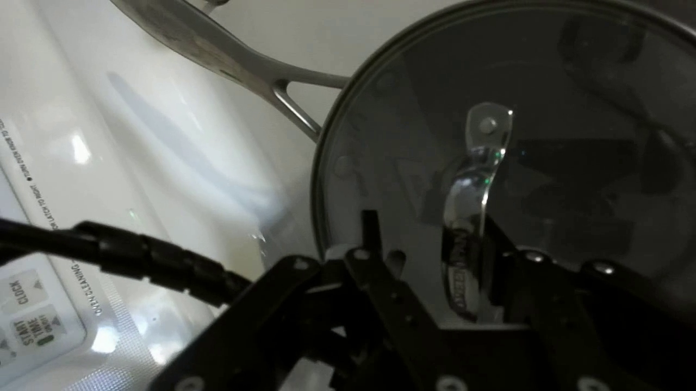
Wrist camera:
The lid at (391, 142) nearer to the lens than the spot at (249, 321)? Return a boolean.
false
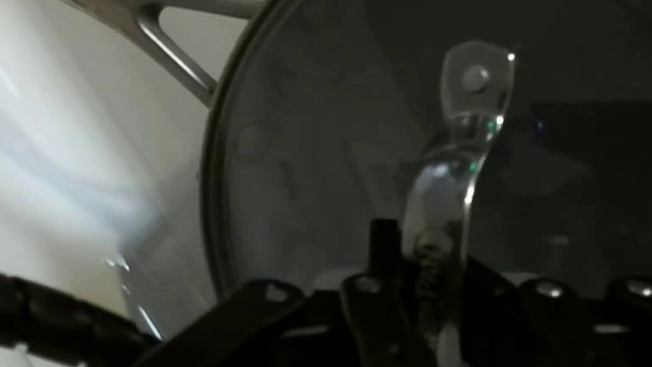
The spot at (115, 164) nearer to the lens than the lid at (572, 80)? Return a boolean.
false
